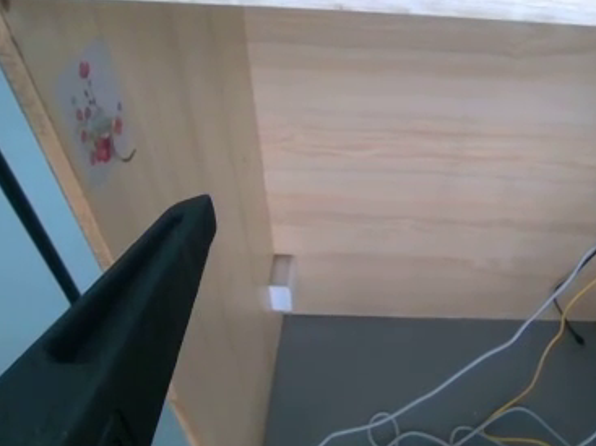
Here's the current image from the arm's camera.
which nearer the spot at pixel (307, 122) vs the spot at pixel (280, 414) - The spot at pixel (307, 122)
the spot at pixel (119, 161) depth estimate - 40.1 cm
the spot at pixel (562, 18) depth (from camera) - 21.2 cm
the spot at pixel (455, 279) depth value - 109.3 cm
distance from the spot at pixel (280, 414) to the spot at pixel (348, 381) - 14.8 cm
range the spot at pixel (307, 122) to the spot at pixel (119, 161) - 49.7 cm
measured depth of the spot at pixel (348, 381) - 110.9 cm
